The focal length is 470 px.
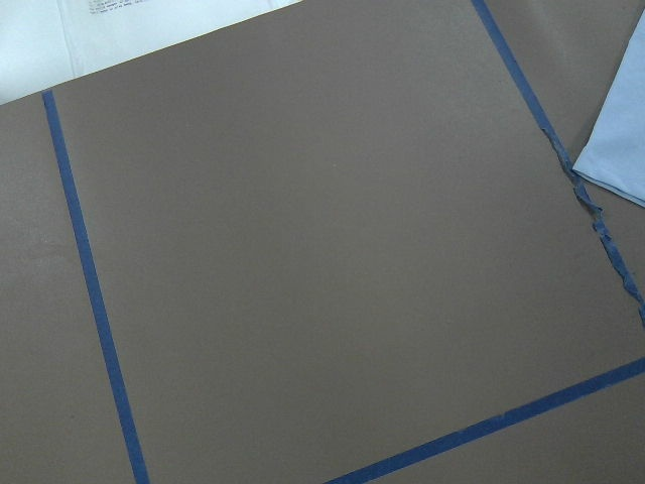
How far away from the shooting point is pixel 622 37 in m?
0.42

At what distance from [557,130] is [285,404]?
0.32 m

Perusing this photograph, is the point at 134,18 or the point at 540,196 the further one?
the point at 134,18

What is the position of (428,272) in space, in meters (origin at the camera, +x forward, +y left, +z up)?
(0.379, -0.086, -0.023)

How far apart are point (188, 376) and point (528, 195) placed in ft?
1.03

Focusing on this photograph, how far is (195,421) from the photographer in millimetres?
361

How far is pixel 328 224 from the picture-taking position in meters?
0.39

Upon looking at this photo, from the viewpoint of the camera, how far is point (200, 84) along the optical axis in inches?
16.91

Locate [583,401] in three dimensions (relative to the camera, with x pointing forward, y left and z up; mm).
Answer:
(351, -195, -118)

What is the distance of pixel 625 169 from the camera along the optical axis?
390 mm

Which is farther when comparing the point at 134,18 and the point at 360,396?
the point at 134,18

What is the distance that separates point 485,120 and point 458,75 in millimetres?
50

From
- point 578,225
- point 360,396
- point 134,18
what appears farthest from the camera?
point 134,18

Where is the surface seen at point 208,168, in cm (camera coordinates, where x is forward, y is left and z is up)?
(41.0, 10.0, 6.6)

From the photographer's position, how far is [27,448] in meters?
0.36

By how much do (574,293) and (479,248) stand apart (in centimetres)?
8.1

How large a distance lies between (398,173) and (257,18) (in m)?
0.20

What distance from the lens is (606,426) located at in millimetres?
346

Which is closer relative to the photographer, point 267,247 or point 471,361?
point 471,361

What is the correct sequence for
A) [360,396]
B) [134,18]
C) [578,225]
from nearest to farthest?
1. [360,396]
2. [578,225]
3. [134,18]

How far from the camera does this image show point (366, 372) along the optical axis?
363mm

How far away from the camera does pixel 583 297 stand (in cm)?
36.9

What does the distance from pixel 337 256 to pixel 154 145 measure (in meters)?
0.19
